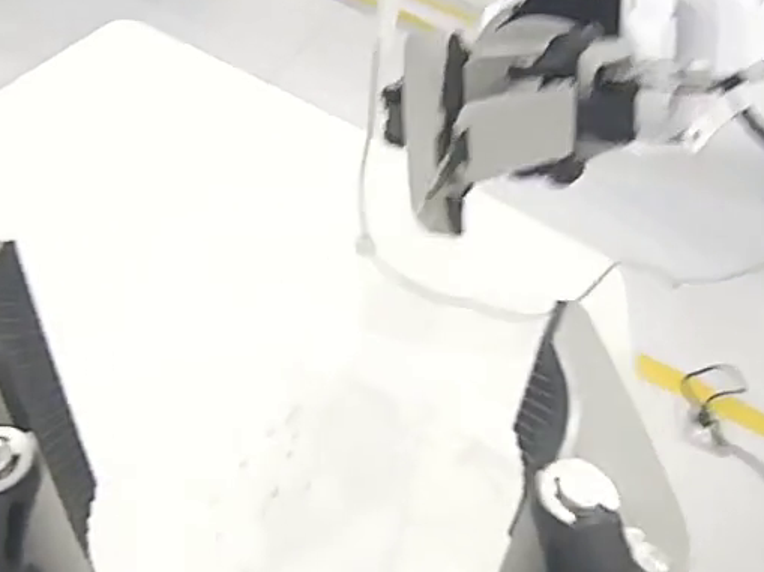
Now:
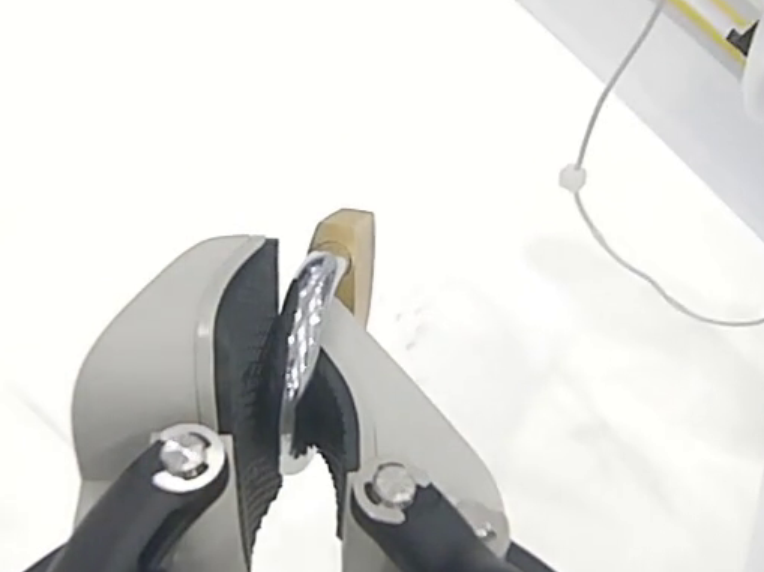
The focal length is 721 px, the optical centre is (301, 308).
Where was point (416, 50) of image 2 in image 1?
[219, 173]
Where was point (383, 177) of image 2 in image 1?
[217, 300]
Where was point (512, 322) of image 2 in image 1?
[372, 394]
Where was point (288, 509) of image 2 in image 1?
out of view
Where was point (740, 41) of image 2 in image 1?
hidden
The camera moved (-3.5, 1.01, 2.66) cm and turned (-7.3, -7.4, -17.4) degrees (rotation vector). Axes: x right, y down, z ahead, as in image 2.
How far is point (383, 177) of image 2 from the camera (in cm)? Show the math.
In image 1: (217, 300)
Lens distortion: small
With the camera's turn undone = (217, 300) rotated by (7.3, 7.4, 17.4) degrees = (329, 198)
Disparity in x = 329 - 383 = -54 px
Pixels from centre = 329 - 301 = 28 px
Depth = (focal length · move right - pixels from centre · move ahead) / disparity = (721 · (-3.5) - 28 · 2.66) / (-54) = (-2523.5 - 74.48) / (-54) = -2597.98 / (-54) = 48.1 cm
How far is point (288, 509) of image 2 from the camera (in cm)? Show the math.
In image 1: out of view, so can't triangulate
Estimated depth ≈ 33.6 cm
